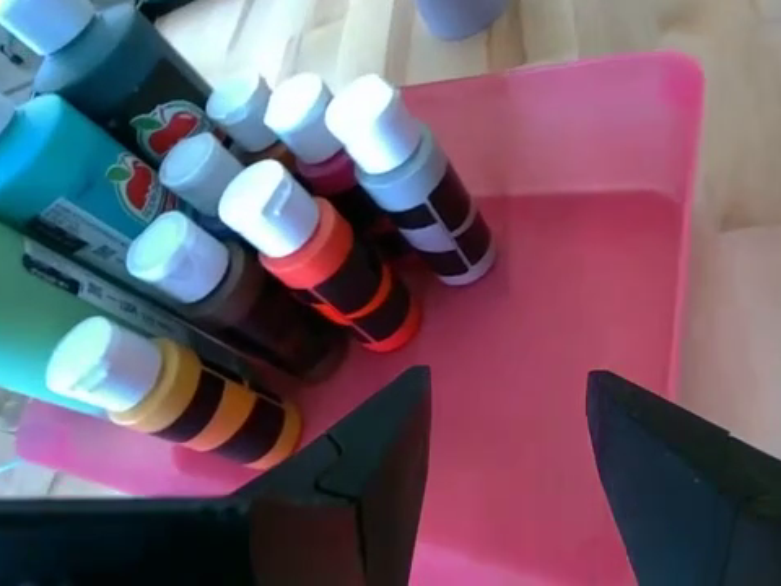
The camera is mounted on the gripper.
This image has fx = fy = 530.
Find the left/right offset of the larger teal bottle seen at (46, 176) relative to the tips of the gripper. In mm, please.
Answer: 150 mm to the left
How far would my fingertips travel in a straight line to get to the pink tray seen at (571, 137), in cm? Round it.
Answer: 15 cm
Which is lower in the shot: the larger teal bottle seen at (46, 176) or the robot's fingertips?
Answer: the robot's fingertips
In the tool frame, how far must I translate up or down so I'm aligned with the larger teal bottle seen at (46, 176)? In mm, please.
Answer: 34 mm up
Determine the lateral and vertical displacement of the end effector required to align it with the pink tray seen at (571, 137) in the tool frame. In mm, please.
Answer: 37 mm to the right and 43 mm up
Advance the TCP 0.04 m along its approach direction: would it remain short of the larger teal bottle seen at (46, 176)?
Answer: yes
